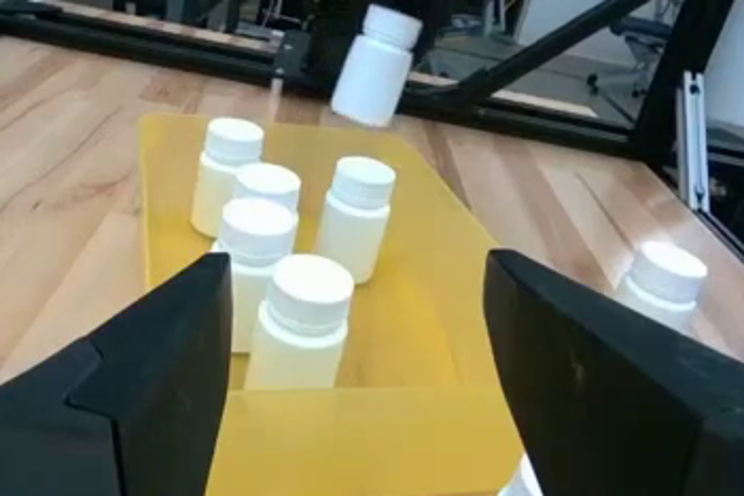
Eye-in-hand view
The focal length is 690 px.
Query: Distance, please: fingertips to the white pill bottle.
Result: 323 mm from the fingertips.
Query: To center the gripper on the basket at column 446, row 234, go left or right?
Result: My answer: right.
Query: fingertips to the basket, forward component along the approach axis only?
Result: The basket is 275 mm ahead.
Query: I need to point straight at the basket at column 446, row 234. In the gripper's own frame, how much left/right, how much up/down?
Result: You'd move 74 mm to the right and 124 mm down.
